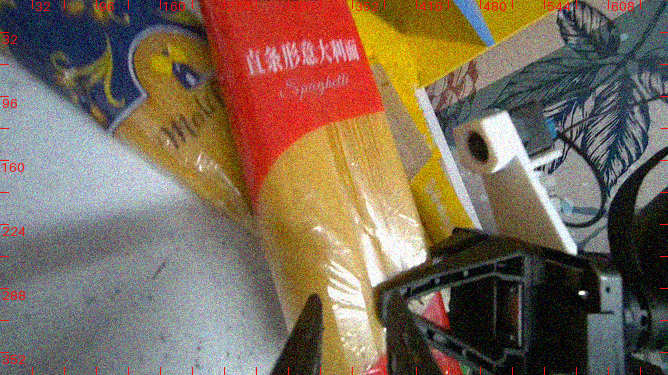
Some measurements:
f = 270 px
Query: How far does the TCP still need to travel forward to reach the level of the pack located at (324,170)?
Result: 58 mm
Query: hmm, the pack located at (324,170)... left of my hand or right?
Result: left
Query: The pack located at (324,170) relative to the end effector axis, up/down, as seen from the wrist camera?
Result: 16 mm up
